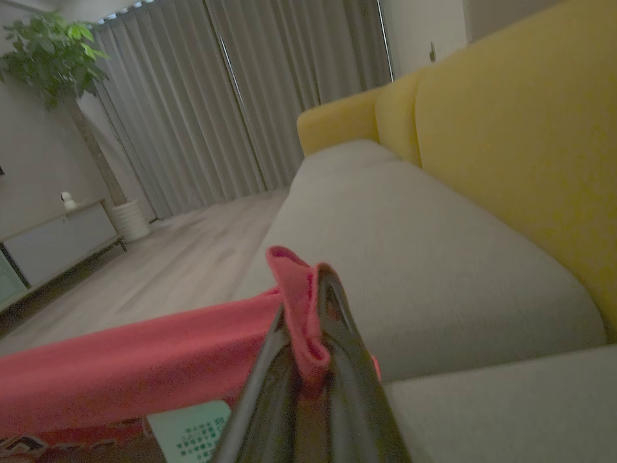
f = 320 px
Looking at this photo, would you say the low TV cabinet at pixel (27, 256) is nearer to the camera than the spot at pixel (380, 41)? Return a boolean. true
